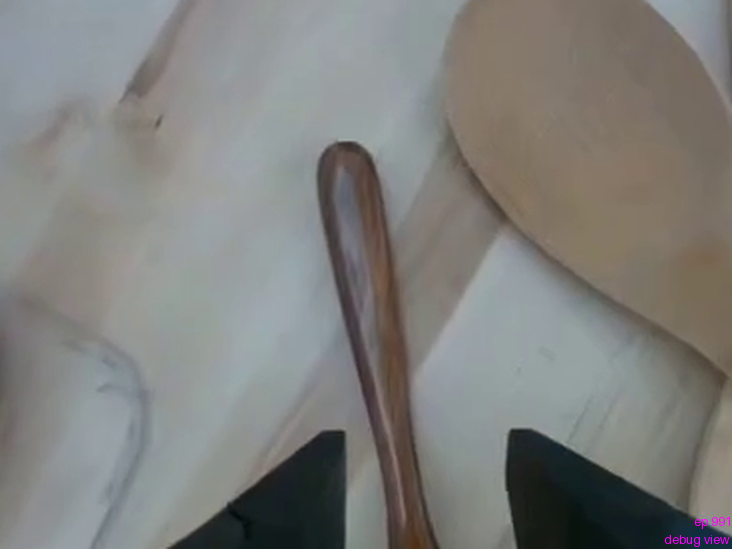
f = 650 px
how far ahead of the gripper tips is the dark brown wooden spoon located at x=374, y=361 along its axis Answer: 7.2 cm
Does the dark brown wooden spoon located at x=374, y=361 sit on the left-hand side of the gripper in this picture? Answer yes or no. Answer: Yes
